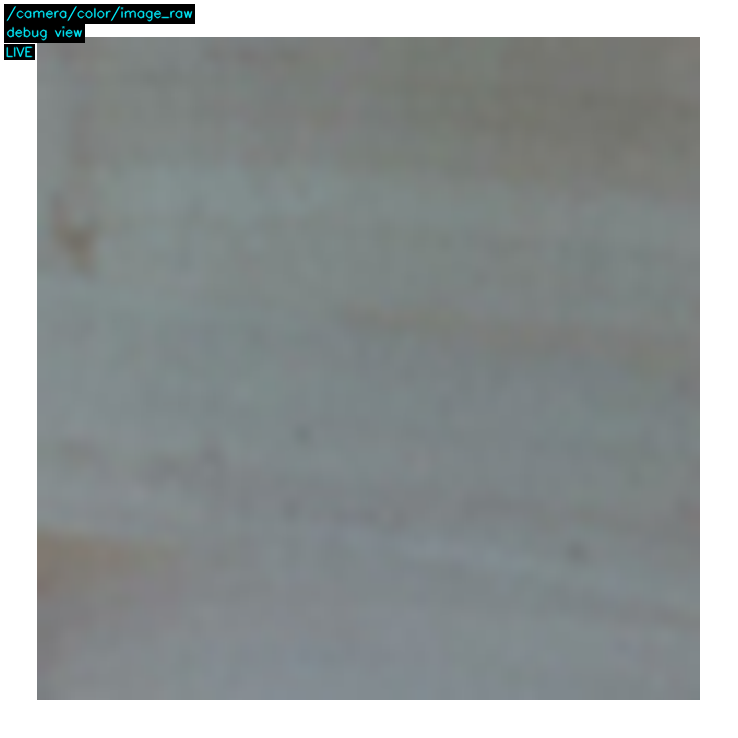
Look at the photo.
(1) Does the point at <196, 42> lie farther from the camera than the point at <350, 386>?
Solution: no
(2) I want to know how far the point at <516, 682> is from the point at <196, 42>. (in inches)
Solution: about 3.6 inches
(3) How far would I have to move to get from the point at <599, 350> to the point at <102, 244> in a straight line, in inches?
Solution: about 2.5 inches
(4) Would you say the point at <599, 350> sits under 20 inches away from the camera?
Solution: yes
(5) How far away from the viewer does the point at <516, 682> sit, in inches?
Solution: about 8.6 inches
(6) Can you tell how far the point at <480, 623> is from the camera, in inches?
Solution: about 8.4 inches
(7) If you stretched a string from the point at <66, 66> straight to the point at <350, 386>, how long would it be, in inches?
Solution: about 1.9 inches
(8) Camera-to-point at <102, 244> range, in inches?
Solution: about 7.0 inches
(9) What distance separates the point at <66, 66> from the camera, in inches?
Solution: about 6.5 inches
